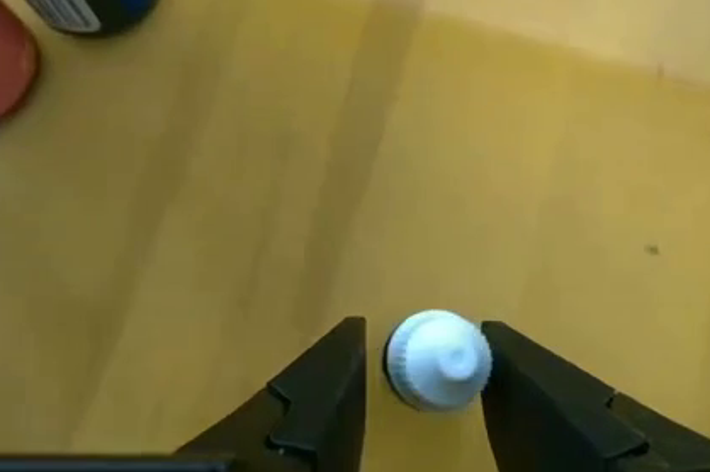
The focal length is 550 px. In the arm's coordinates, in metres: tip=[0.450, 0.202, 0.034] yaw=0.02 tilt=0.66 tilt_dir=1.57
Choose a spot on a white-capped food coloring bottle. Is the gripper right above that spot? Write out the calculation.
White-capped food coloring bottle: at (437, 359)
Going straight down, the gripper lands at: (433, 348)
Gap right in the picture: about -0.002 m
Gap up in the picture: about -0.004 m
Picture right, in the arm's axes = (cos(yaw), sin(yaw)) = (cos(0.02), sin(0.02)) = (1.000, 0.020)
Picture up, in the arm's axes = (-sin(yaw), cos(yaw)) = (-0.020, 1.000)
Move = gap right * picture right + gap up * picture up = -0.002 * (1.000, 0.020) + (-0.004) * (-0.020, 1.000) = (-0.002, -0.004) m
Goal = tip + move = (0.450, 0.202) + (-0.002, -0.004) = (0.448, 0.198) m
Length of the move = sqrt((-0.002)^2 + (-0.004)^2) = 0.004 m
Lined up (within 0.02 m)? 0.004 < 0.02, so yes
